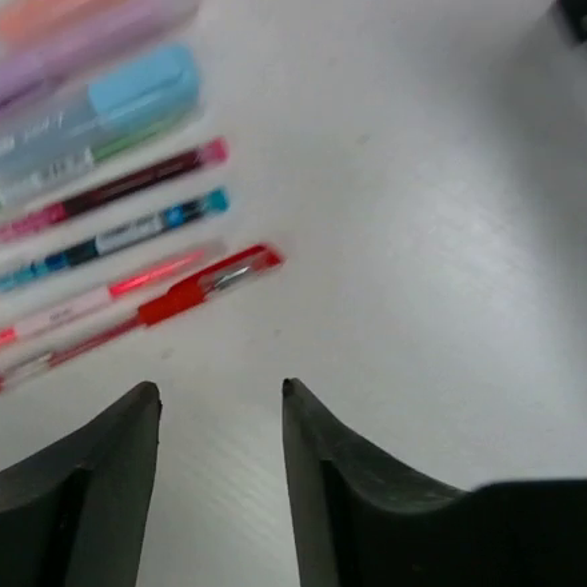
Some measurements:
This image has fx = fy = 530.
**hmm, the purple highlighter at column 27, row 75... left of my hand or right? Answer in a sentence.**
To reach the purple highlighter, the hand has to go left.

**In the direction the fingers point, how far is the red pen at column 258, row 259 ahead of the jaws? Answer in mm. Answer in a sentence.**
In the pointing direction, the distance still to close between the jaws and the red pen at column 258, row 259 is 78 millimeters.

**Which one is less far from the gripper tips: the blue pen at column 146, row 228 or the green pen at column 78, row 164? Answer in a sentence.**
Of the two candidates, the blue pen at column 146, row 228 and the green pen at column 78, row 164, the one nearest the TCP is the blue pen.

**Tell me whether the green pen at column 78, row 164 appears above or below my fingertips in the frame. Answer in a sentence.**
In the frame, the green pen at column 78, row 164 is above the fingertips.

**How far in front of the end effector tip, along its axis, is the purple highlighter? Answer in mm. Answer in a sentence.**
The purple highlighter lies ahead of the gripper tips, along the gripper axis, by 140 millimeters.

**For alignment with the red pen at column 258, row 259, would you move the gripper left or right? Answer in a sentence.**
With the gripper as reference, the red pen at column 258, row 259 sits to the right.

